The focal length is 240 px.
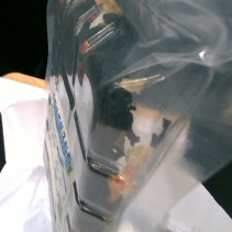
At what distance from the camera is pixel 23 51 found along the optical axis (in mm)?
1277

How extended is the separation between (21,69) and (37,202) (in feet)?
3.939

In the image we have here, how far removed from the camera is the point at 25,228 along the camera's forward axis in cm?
22.0

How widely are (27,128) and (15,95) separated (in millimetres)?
206

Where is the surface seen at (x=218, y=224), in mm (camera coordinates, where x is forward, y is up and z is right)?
(226, -95, 87)

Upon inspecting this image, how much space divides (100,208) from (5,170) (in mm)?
243

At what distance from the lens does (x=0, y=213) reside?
232 mm

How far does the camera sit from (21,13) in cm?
119.7

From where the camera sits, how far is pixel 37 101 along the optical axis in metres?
0.238

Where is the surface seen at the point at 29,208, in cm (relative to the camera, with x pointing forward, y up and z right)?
(23.8, -9.7, -9.1)

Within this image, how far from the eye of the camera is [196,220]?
227 mm

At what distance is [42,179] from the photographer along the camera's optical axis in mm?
267

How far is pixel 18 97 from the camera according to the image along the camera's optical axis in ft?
1.368

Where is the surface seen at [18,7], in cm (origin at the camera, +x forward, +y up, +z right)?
(116.9, 56.8, -50.5)

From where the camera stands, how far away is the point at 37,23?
1301 millimetres
